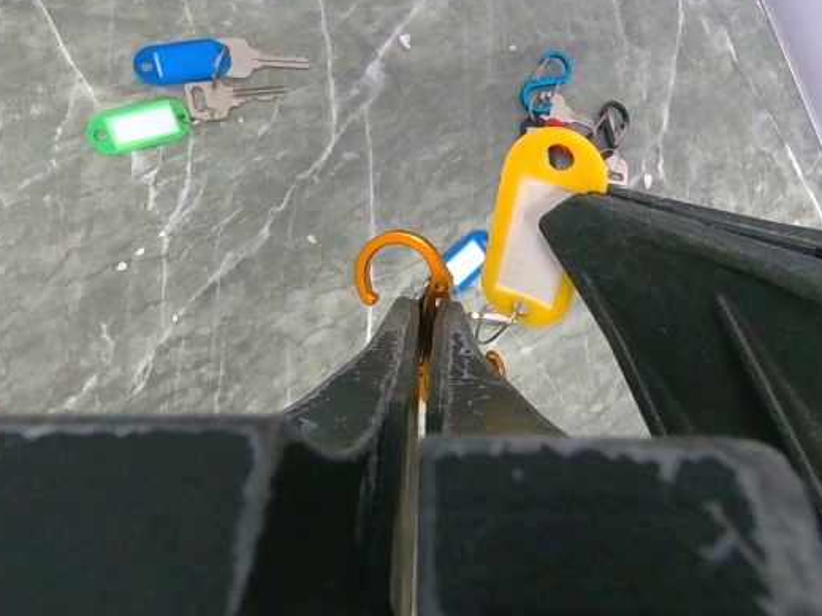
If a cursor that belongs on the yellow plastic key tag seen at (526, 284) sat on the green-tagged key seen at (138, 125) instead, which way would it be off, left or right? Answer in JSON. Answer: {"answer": "left"}
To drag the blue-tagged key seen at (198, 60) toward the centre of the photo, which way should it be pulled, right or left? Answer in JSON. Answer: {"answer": "right"}
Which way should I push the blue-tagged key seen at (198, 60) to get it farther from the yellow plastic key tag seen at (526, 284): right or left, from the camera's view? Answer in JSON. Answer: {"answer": "left"}
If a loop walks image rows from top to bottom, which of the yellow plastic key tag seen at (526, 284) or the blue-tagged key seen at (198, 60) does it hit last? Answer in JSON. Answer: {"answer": "the yellow plastic key tag"}
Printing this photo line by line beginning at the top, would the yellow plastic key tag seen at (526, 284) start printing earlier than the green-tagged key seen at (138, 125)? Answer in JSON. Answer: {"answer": "no"}
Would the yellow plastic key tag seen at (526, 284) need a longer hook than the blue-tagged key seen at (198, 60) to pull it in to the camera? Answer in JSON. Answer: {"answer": "no"}
